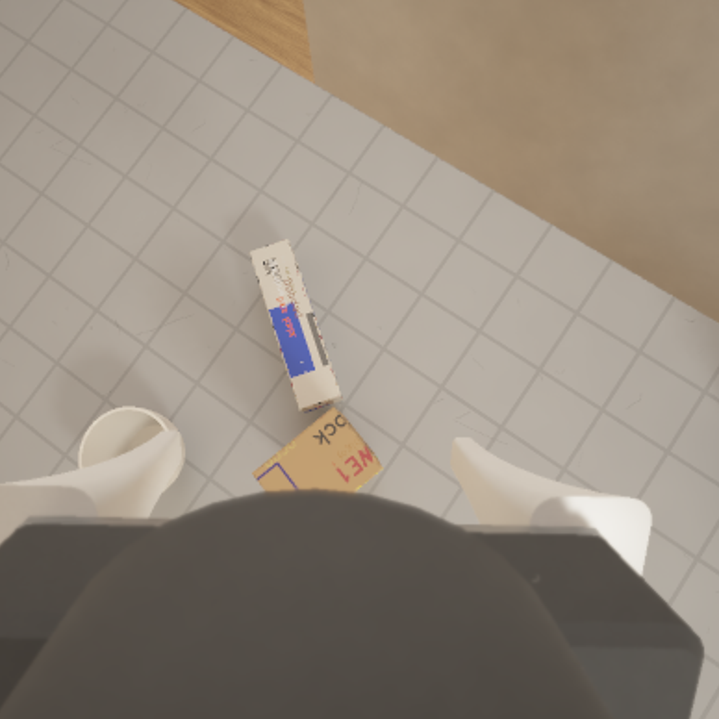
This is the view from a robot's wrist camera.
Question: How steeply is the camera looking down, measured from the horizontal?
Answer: 82°.

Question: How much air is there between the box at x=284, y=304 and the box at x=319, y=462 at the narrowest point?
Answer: 1.0 cm.

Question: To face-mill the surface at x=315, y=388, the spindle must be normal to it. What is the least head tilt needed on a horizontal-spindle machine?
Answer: 90°.

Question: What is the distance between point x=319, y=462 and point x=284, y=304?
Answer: 12.7 cm.

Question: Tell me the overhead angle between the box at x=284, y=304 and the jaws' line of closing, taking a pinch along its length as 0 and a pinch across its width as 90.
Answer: 70°.

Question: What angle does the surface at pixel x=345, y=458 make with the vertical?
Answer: 90°.

